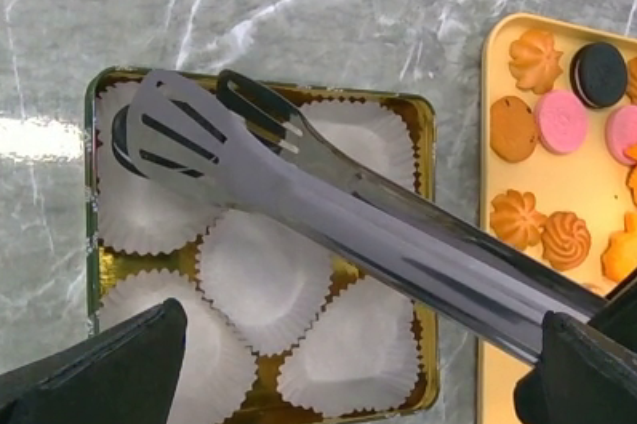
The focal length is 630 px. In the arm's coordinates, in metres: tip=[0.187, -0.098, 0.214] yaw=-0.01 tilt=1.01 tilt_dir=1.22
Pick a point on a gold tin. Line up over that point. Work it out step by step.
Gold tin: at (260, 412)
Going straight down, the gripper lands at: (207, 294)
Offset right in the picture ≈ 0.029 m
Offset up in the picture ≈ -0.060 m
Picture right, in the arm's axes = (cos(yaw), sin(yaw)) = (cos(-0.01), sin(-0.01)) = (1.000, -0.010)
Picture up, in the arm's axes = (-sin(yaw), cos(yaw)) = (0.010, 1.000)
Move = offset right × picture right + offset up × picture up = 0.029 × (1.000, -0.010) + (-0.060) × (0.010, 1.000) = (0.028, -0.060) m
Target = tip + move = (0.187, -0.098) + (0.028, -0.060) = (0.215, -0.158) m
Length of the move = √(0.028² + (-0.060)²) = 0.066 m
Lined up already (within 0.02 m)? 0.066 ≥ 0.02, so no
